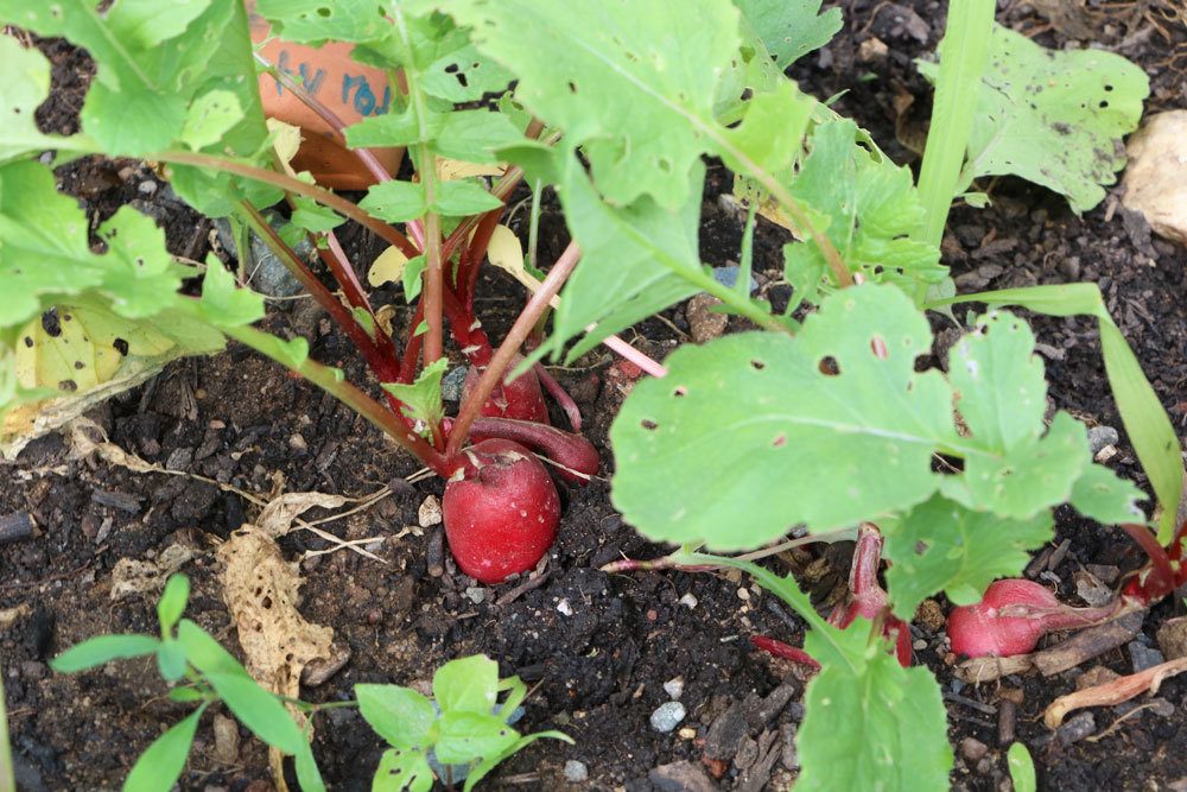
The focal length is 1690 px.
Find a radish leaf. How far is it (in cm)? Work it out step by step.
Pixel: (1052, 115)
Opposite edges: (924, 75), (1135, 125)
Size in the image = √((1135 − 924)² + (125 − 75)²) = 217 px
Actual size ≈ 6.3 cm
Depth = focal length × actual size / size in the image = 1690 × 6.3 / 217 = 49.1 cm
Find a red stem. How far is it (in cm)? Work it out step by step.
Pixel: (512, 347)
Opposite edges: (448, 454), (576, 245)
Size in the image = √((576 − 448)² + (454 − 245)²) = 245 px
Actual size ≈ 5.7 cm
Depth = focal length × actual size / size in the image = 1690 × 5.7 / 245 = 39.3 cm
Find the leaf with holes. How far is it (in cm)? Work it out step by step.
Pixel: (786, 428)
Opposite edges: (613, 492), (940, 375)
Size in the image = √((940 − 613)² + (492 − 375)²) = 347 px
Actual size ≈ 6.8 cm
Depth = focal length × actual size / size in the image = 1690 × 6.8 / 347 = 33.1 cm
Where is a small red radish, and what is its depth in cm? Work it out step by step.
Pixel: (1015, 619)
Opposite edges: (949, 631), (1119, 602)
Size in the image = √((1119 − 949)² + (631 − 602)²) = 172 px
Actual size ≈ 4.1 cm
Depth = focal length × actual size / size in the image = 1690 × 4.1 / 172 = 40.3 cm
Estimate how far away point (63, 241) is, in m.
0.345
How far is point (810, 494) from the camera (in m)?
0.314
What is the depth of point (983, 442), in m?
0.332
